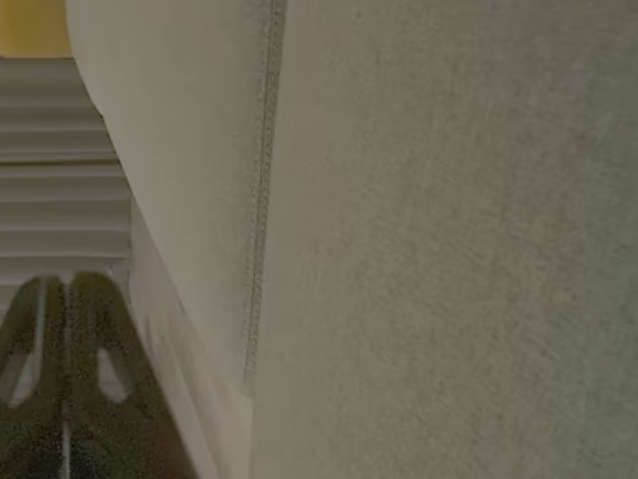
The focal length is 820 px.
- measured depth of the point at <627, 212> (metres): 0.191
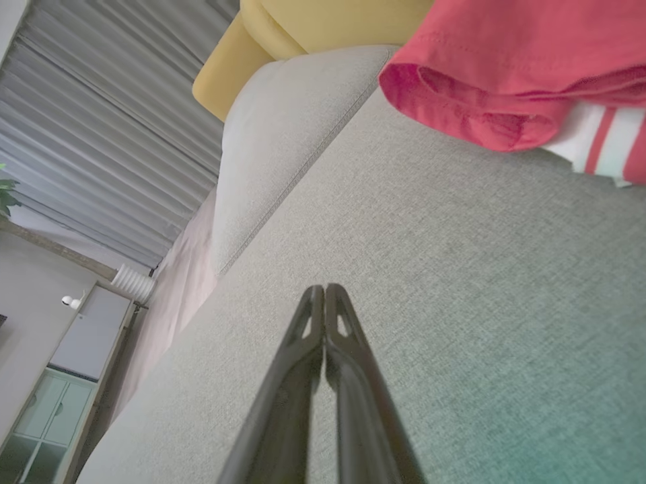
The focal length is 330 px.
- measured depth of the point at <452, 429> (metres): 0.124
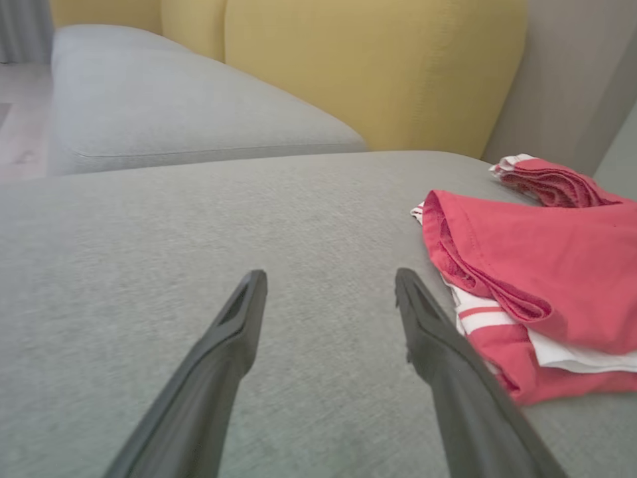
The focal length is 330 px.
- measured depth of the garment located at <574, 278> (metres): 0.197
